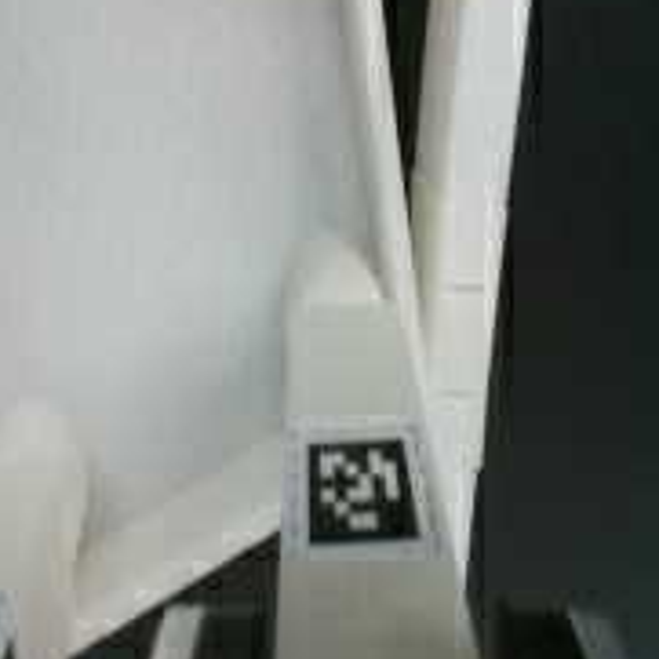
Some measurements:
| point (x=267, y=27) depth | 0.18 m. |
| point (x=140, y=595) depth | 0.16 m. |
| point (x=125, y=478) depth | 0.19 m. |
| point (x=631, y=322) depth | 0.23 m. |
| point (x=256, y=373) depth | 0.19 m. |
| point (x=111, y=638) depth | 0.22 m. |
| estimated depth of point (x=340, y=20) | 0.18 m. |
